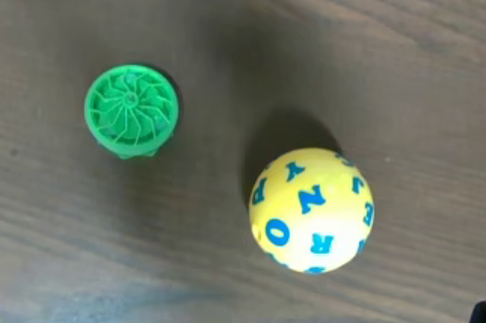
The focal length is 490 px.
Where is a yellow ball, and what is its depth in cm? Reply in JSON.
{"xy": [313, 206], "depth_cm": 23.6}
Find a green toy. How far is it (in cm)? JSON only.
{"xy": [132, 109], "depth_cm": 27.2}
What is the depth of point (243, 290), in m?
0.285
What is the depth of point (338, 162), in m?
0.250
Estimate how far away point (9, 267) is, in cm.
27.1
